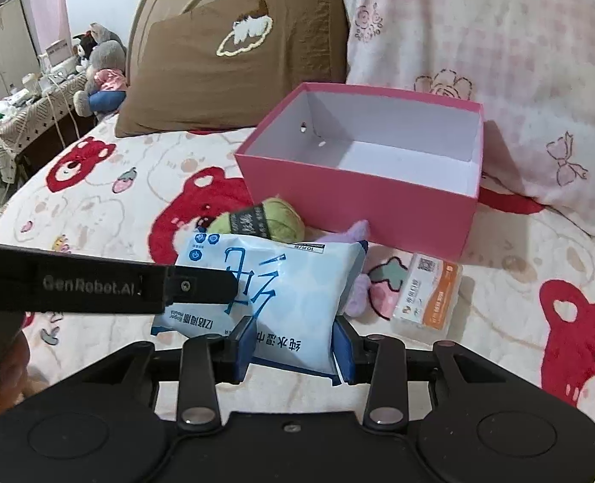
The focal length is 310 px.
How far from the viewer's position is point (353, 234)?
1.140 ft

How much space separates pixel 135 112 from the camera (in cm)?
69.5

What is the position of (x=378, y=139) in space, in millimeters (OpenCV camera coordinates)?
(132, -167, 488)

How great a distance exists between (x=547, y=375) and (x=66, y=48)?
6.568 ft

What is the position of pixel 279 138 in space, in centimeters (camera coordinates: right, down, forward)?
(-2.6, -15.2, 45.1)

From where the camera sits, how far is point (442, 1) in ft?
1.07

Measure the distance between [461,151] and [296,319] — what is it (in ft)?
1.39

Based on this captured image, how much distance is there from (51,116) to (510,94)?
1555mm

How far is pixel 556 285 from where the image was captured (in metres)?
0.28

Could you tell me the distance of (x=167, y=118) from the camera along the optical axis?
2.169 ft

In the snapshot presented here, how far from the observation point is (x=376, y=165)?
467 mm

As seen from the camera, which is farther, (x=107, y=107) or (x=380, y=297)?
(x=107, y=107)

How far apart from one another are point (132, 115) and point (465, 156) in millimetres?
763

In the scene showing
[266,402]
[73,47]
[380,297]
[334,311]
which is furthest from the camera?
[73,47]

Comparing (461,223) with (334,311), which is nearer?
(334,311)

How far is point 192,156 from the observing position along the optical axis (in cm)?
59.0

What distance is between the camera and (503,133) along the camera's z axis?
0.36 meters

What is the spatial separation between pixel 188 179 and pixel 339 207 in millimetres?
316

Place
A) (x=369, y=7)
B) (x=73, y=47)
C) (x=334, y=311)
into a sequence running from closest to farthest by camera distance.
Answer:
(x=334, y=311) < (x=369, y=7) < (x=73, y=47)

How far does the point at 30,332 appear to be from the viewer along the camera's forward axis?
35.2cm

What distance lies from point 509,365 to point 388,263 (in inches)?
7.11

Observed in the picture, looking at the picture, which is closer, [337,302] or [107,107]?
[337,302]

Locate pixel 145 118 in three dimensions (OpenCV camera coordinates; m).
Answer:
(-0.376, -0.308, 0.686)
